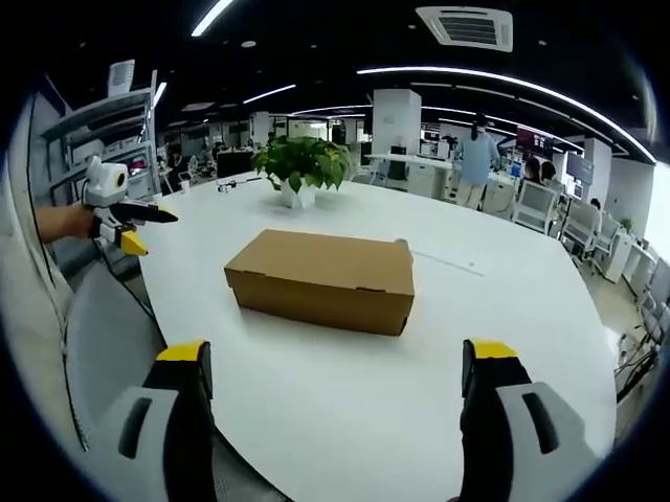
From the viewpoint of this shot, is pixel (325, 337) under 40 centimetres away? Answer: yes
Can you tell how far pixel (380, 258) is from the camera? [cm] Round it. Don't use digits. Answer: thirty-six centimetres
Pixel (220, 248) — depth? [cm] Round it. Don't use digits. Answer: fifty-seven centimetres
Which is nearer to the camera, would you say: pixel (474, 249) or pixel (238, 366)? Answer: pixel (238, 366)
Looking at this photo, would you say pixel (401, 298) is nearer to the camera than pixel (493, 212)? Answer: yes
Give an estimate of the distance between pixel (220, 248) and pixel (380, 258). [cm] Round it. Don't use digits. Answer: forty-six centimetres
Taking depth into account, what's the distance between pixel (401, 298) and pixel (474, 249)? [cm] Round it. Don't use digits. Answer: forty-five centimetres
